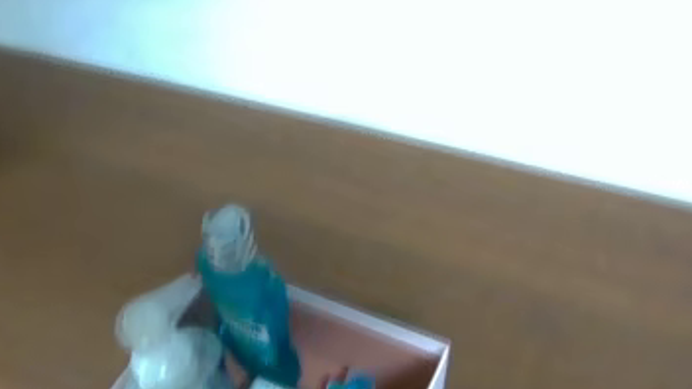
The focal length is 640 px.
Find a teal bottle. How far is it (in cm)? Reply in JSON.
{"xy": [246, 287], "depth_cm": 42.7}
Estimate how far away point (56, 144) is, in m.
0.78
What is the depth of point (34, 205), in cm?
71.4
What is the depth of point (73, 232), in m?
0.68
